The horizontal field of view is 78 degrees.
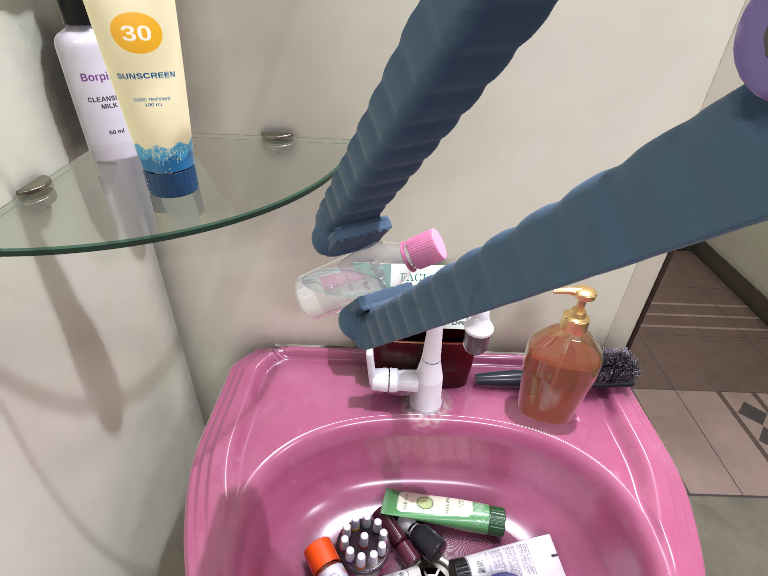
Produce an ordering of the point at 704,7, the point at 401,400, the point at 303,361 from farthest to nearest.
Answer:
the point at 303,361, the point at 401,400, the point at 704,7

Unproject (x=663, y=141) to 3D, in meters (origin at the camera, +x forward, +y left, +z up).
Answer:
(0.086, -0.051, 0.027)

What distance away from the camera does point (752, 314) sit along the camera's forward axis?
80.30 inches

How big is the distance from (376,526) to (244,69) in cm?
47.2

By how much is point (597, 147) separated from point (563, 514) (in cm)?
40.1

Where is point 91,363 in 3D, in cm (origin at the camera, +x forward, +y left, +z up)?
(42.4, 26.3, -6.8)

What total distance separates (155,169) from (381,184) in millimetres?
179

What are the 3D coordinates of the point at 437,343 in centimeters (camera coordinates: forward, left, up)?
(48.9, -5.6, -5.8)

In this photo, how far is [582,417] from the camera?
1.790 ft

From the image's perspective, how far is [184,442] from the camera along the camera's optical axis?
0.639 metres

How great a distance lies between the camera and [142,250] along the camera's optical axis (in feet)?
1.663

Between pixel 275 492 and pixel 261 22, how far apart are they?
0.455 meters

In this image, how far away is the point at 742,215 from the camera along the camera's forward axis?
76 millimetres

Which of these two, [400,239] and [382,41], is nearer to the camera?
[382,41]

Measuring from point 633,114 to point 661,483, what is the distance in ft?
1.184

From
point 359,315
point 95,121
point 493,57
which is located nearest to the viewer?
point 493,57

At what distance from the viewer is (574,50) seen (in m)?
0.411

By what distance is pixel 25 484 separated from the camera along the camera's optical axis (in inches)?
13.72

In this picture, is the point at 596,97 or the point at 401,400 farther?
the point at 401,400

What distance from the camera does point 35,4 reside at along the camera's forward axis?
0.341 meters

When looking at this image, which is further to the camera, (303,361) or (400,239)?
(303,361)

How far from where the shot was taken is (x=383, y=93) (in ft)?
0.596

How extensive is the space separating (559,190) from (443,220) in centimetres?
12.2
